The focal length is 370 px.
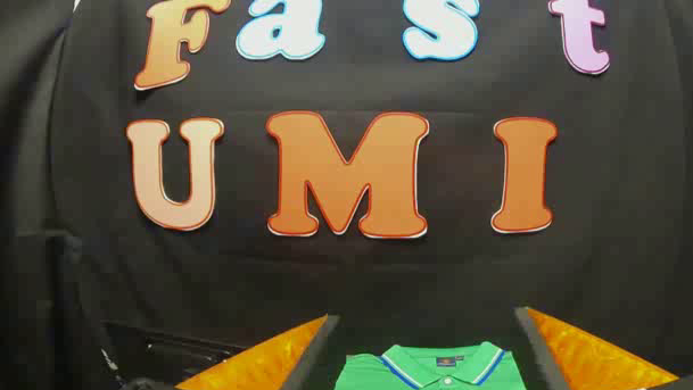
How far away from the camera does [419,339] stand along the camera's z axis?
0.753m

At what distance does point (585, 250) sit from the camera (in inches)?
28.42

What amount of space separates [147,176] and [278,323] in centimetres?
48.6

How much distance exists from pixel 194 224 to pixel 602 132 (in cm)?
100.9

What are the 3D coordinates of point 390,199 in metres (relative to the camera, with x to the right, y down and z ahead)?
(0.088, 0.011, 0.736)

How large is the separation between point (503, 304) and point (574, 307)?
198mm

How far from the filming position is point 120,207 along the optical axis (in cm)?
78.1

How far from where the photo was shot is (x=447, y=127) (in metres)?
0.729

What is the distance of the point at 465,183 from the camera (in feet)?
2.390

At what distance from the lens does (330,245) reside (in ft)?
2.489

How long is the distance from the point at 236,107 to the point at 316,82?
7.49 inches

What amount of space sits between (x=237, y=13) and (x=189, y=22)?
0.135 meters

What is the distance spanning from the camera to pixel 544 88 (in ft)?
2.410

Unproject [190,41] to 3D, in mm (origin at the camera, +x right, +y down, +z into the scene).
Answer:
(-406, -406, 764)

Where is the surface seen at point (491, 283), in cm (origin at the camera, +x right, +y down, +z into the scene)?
(30.1, 22.7, 72.9)

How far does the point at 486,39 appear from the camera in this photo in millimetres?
738

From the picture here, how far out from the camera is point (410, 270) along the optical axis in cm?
74.3

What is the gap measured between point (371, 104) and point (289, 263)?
42.2 centimetres
